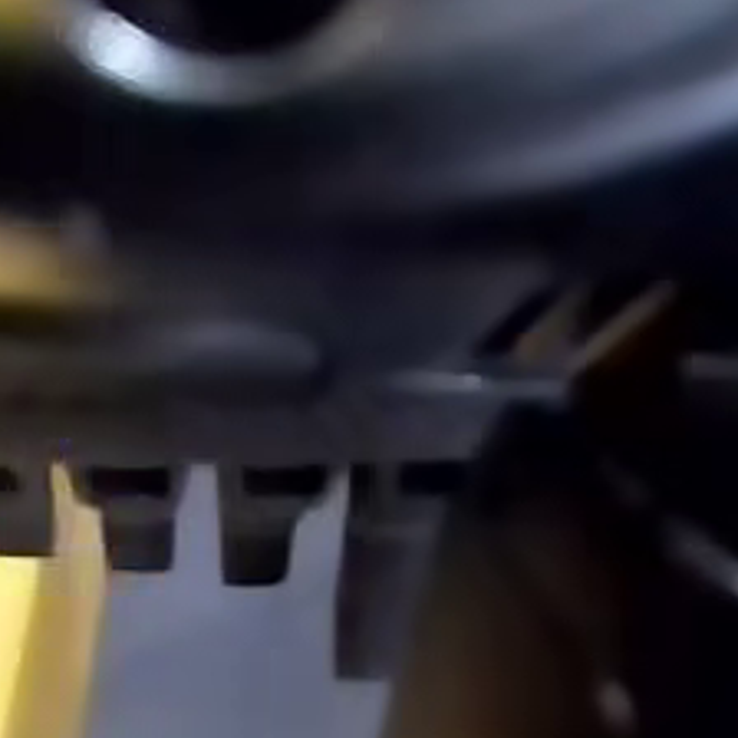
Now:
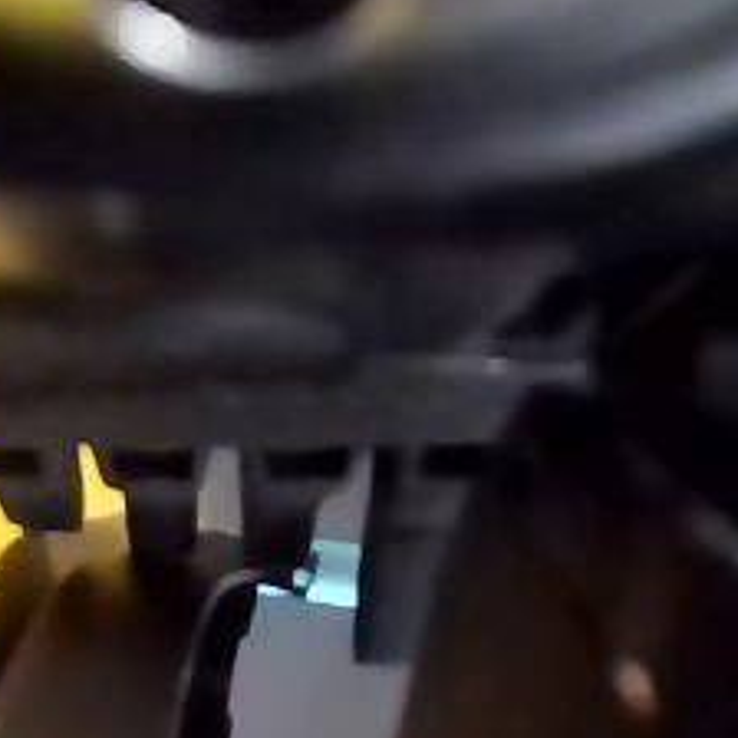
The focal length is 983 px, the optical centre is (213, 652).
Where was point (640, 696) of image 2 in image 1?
on the gripper
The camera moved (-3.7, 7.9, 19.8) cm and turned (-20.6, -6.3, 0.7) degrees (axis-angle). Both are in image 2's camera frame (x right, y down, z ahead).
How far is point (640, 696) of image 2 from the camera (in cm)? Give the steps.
In image 1: it moves with the camera, so can't triangulate
Depth by eye ≈ 5.2 cm
